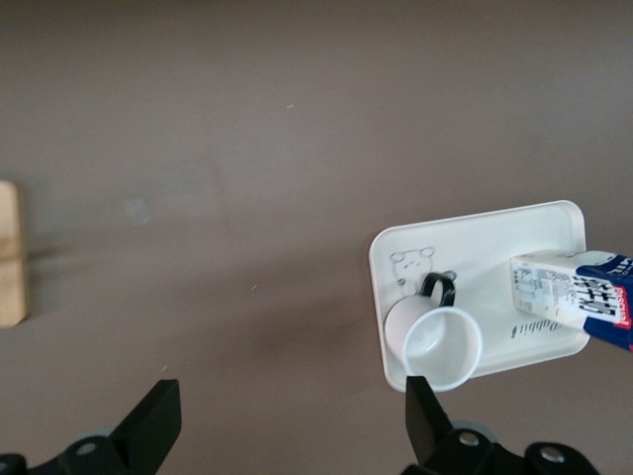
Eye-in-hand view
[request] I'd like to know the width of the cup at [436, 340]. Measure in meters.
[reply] 0.09
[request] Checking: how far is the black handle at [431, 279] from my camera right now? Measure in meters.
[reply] 0.49
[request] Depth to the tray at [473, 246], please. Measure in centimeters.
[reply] 51
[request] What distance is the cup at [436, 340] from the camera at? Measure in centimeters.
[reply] 51
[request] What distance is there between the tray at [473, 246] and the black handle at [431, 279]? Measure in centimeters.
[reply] 8
